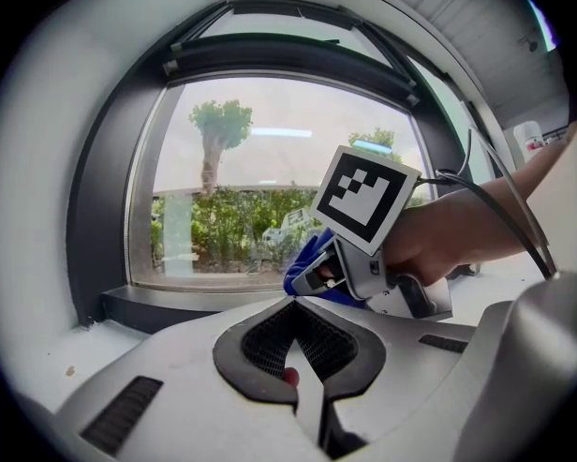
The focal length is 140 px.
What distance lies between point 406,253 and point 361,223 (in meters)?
0.051

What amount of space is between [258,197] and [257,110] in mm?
245

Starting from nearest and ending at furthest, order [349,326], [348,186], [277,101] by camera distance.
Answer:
[349,326] < [348,186] < [277,101]

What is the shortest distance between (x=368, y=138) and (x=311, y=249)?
1.306 feet

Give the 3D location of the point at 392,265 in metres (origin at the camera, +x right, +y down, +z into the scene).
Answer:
(0.087, 0.030, 0.101)

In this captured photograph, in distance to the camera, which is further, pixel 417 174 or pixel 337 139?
pixel 337 139

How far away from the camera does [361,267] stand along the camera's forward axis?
9.4 cm

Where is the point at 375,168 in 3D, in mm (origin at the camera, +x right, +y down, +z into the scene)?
(57, -41, 80)

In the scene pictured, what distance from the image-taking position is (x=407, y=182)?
0.068 metres

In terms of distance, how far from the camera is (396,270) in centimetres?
9.9

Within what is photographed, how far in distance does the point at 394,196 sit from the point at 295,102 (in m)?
0.424

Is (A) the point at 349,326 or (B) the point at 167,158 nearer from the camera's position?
(A) the point at 349,326

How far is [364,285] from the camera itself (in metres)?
0.094

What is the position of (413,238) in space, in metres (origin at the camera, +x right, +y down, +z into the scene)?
(0.098, 0.007, 0.089)

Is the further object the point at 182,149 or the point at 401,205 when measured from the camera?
the point at 182,149

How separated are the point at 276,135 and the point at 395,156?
0.390 meters

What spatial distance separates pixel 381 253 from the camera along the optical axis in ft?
0.274

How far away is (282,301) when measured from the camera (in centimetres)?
9.8

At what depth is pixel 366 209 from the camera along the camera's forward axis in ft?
0.277

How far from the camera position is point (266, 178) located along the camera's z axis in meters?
0.354

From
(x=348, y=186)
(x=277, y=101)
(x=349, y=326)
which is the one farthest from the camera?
(x=277, y=101)

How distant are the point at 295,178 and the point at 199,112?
1.113ft

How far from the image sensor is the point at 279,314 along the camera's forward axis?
3.36 inches
